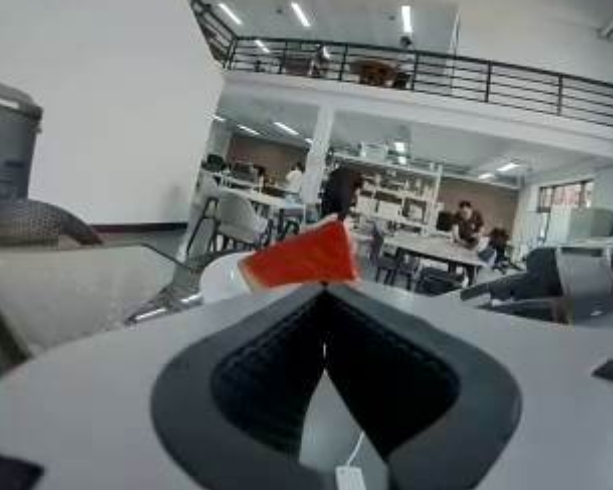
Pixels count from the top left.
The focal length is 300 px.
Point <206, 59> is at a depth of 291 cm.
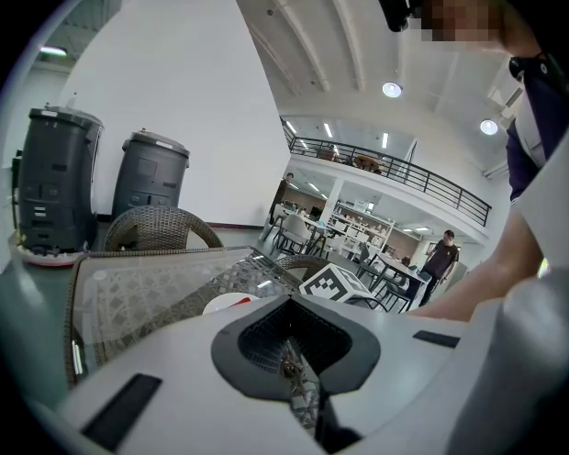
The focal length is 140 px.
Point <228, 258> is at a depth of 47 cm.
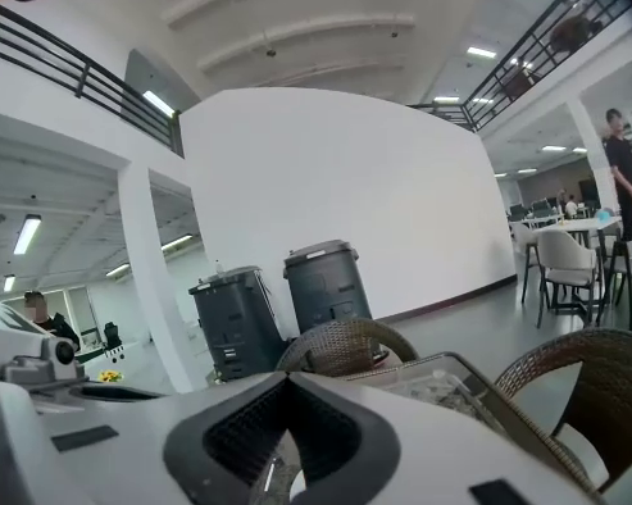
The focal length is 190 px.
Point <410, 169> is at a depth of 207 cm.
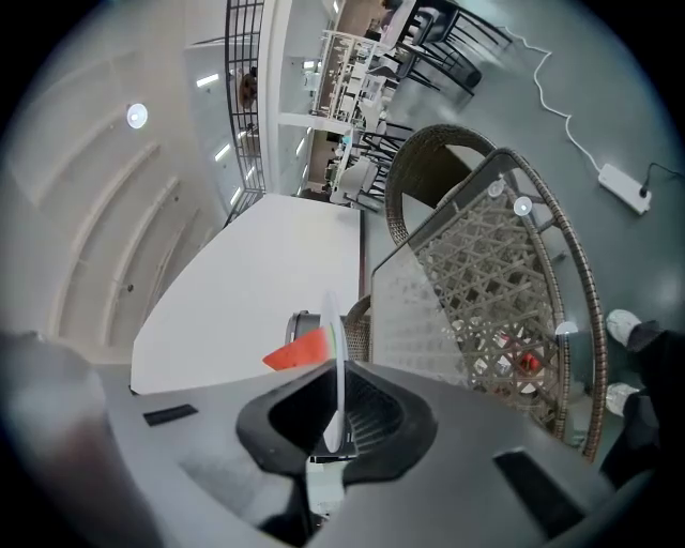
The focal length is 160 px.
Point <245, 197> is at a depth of 460 cm.
